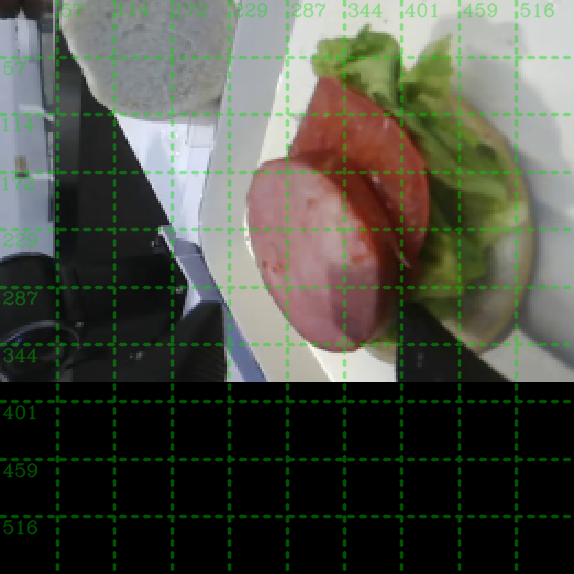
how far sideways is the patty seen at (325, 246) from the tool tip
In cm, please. right 0.4
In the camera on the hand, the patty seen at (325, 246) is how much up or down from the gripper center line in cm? up 1.7
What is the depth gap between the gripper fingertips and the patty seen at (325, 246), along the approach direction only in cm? 1.7
